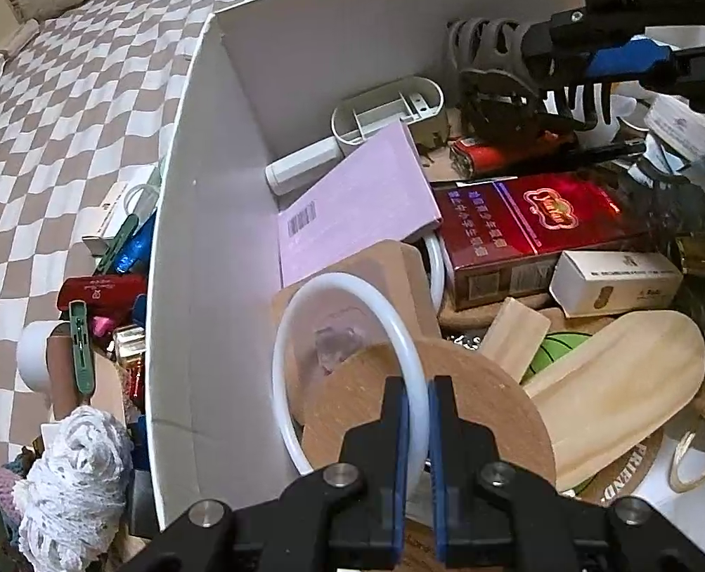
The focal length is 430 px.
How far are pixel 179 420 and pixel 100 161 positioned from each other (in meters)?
0.324

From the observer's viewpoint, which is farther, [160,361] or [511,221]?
[511,221]

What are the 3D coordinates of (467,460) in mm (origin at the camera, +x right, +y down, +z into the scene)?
(23, 37, 84)

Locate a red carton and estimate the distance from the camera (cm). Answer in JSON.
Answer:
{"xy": [532, 227], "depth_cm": 16.1}

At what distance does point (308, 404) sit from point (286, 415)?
1.4cm

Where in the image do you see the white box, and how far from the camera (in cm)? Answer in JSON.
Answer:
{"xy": [195, 220], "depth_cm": 13.7}

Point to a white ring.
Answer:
[286, 361]

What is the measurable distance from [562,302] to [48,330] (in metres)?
0.260

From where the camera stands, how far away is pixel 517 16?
194 millimetres

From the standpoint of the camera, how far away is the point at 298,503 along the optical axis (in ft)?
0.238

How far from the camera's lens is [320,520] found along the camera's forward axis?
69mm

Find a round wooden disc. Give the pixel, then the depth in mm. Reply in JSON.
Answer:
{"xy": [490, 396], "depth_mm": 127}

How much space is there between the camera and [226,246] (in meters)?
0.162

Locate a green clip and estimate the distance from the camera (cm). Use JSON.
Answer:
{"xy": [80, 354], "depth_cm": 20.0}

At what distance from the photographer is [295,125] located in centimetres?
24.7

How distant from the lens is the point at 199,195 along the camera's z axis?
14.5 centimetres

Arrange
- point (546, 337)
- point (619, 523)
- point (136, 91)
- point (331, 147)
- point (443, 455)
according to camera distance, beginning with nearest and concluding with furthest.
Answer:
point (619, 523) < point (443, 455) < point (546, 337) < point (331, 147) < point (136, 91)

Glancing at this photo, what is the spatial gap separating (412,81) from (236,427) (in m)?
0.200

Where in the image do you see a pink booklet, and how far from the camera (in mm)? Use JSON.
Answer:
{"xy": [363, 198], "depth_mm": 197}

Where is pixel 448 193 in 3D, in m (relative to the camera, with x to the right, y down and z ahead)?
(0.042, -0.041, 0.185)

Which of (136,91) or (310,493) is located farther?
(136,91)

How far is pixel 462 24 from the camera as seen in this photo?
191 mm

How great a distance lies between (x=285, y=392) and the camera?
0.544ft
